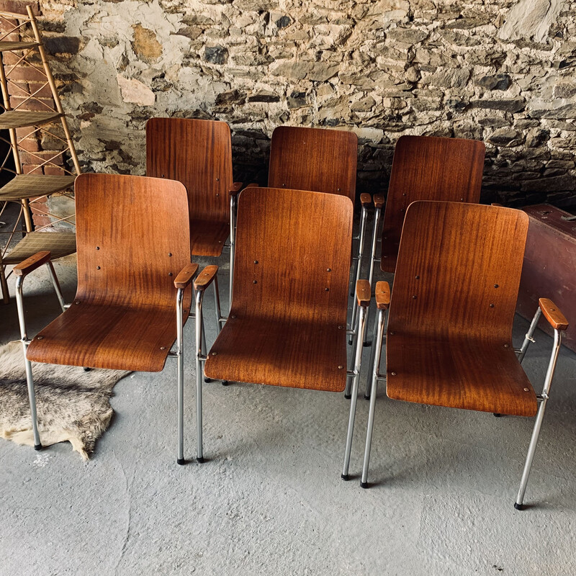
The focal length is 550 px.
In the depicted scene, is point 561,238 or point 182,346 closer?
point 182,346

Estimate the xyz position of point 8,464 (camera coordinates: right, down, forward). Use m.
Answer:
(-1.02, 0.64, 2.00)

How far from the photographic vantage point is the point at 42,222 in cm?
362

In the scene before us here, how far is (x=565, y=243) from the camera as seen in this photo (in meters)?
2.74

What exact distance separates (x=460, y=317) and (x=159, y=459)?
125 cm

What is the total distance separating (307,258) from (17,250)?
1.73 metres

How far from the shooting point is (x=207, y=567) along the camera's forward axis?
1.67 metres

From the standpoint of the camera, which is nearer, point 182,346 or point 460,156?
point 182,346

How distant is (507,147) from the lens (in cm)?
328

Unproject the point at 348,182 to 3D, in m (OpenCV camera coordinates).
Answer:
(0.32, -0.56, 2.90)

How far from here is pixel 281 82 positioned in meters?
3.15

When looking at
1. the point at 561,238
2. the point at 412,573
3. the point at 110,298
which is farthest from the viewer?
the point at 561,238

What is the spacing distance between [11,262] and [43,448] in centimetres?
117

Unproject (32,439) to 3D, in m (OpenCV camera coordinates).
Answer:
(-0.97, 0.58, 2.10)

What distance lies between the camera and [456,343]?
208 centimetres

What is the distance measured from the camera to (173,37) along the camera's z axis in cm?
306

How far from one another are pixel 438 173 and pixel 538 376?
1120 mm

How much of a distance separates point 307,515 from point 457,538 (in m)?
0.49

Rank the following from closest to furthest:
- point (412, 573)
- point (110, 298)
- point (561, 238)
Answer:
point (412, 573), point (110, 298), point (561, 238)

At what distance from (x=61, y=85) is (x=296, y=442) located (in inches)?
97.6

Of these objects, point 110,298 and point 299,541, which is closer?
point 299,541

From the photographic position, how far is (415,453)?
7.00 feet

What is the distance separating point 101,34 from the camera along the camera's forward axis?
121 inches
